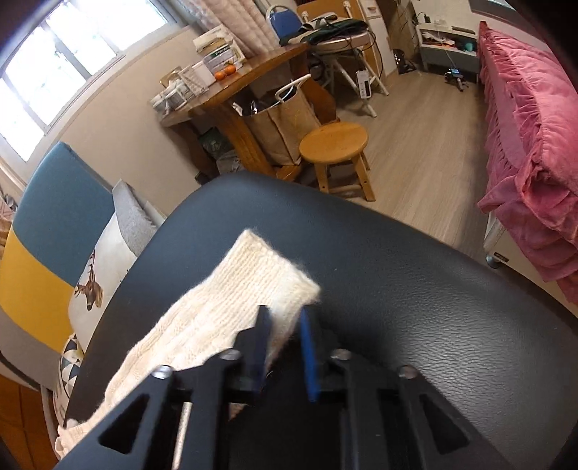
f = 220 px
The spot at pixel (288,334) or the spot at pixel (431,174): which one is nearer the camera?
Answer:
The spot at pixel (288,334)
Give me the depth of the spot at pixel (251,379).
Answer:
67 mm
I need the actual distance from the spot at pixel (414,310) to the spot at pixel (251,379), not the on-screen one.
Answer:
94 mm
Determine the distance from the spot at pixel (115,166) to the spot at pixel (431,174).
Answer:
1414 mm
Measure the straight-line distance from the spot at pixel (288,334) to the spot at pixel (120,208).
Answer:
574 mm
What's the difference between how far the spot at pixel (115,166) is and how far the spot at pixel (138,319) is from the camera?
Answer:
568 mm
